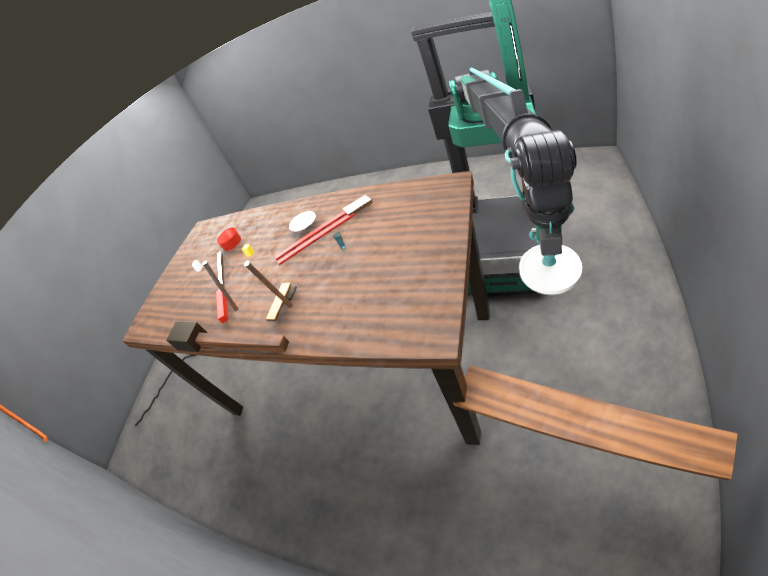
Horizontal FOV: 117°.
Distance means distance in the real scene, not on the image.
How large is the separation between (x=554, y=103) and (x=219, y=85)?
104.30 inches

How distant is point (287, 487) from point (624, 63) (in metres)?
3.065

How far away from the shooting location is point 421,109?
2.554 metres

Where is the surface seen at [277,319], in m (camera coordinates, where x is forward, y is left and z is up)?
(1.093, 0.320, -0.095)

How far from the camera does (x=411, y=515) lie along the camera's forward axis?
130.4 cm

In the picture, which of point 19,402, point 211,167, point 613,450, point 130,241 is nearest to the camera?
point 613,450

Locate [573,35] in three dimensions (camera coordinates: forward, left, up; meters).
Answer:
(1.831, -1.233, 1.643)

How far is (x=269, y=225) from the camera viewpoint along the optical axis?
147.7 centimetres

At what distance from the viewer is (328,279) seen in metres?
1.134

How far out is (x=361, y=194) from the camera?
139.3cm

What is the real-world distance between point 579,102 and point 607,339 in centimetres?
174.3

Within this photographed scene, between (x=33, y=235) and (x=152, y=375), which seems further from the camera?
(x=152, y=375)

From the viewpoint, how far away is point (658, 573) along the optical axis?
80.4 cm

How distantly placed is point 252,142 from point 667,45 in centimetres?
315.7

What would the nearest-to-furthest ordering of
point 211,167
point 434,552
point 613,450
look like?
1. point 613,450
2. point 434,552
3. point 211,167

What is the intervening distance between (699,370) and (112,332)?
3.413 m

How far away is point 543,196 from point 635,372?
1.353 meters

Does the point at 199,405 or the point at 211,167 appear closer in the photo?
the point at 199,405

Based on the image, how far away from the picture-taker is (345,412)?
1717 millimetres

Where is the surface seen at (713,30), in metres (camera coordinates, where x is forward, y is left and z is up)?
(0.708, -1.141, 0.892)

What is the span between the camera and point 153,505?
1.407m

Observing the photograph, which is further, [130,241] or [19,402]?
[130,241]

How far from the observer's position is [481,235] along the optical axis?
1.832 m
